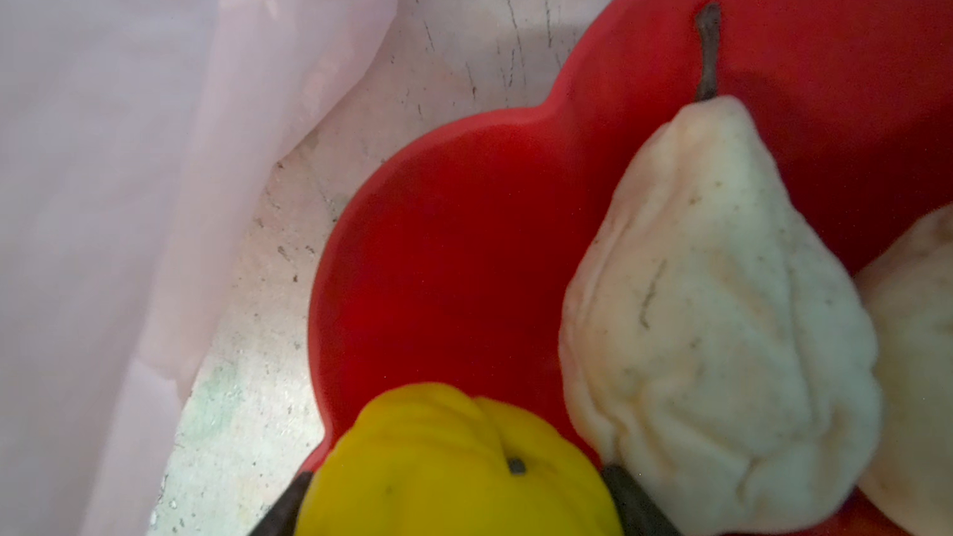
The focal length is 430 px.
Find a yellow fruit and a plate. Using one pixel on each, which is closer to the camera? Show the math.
Yellow fruit: at (448, 533), depth: about 6.5 cm
Plate: at (428, 257), depth: about 11.2 cm
Comparison: 6.5 < 11.2
Closer to the camera: yellow fruit
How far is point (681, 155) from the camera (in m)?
0.09
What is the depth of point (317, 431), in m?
0.16
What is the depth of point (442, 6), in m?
0.15
